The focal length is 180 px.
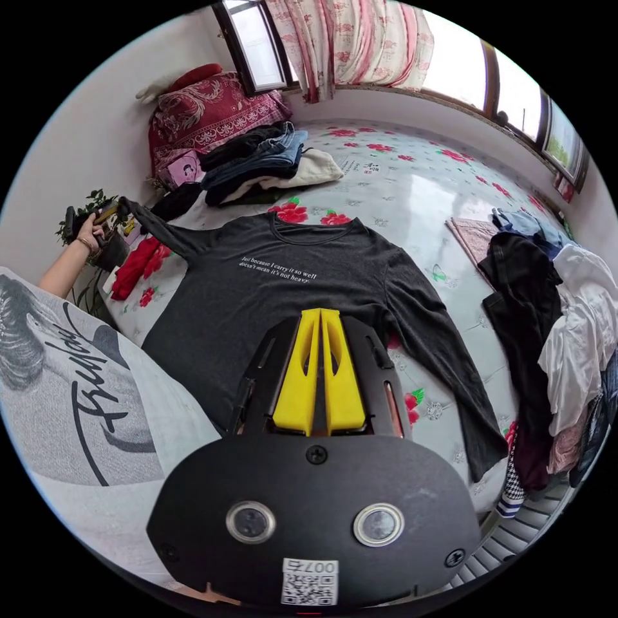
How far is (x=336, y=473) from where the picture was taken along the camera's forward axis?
0.128ft

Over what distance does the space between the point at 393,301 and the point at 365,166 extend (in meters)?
0.657

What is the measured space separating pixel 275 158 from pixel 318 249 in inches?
13.08

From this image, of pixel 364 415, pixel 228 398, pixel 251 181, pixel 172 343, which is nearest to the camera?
pixel 364 415

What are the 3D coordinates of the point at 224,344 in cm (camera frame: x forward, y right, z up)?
(35.0, -17.8, -6.2)

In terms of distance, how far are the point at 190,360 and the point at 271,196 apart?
55.0 centimetres

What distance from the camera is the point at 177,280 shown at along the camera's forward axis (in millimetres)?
462

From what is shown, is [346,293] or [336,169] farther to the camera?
[336,169]

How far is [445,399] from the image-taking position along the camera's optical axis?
24.6 centimetres

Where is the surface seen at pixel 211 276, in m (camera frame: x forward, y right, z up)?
(0.431, -0.262, 0.101)

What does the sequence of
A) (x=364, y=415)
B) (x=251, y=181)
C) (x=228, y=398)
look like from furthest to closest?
(x=251, y=181), (x=228, y=398), (x=364, y=415)

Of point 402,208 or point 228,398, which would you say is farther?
point 402,208

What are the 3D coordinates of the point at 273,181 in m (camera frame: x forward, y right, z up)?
(0.496, -0.120, 0.441)

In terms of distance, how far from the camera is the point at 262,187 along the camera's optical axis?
51.8 cm

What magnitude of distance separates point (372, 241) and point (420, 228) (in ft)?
0.540

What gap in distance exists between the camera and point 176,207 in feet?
2.122

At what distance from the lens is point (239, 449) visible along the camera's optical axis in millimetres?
44

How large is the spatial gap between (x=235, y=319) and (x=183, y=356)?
0.155m

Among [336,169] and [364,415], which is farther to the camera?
[336,169]

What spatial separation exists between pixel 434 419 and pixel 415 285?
0.856 ft

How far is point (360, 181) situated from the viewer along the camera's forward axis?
0.533 meters

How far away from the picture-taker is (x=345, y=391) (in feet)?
0.224

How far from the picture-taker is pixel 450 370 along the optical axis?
0.255m
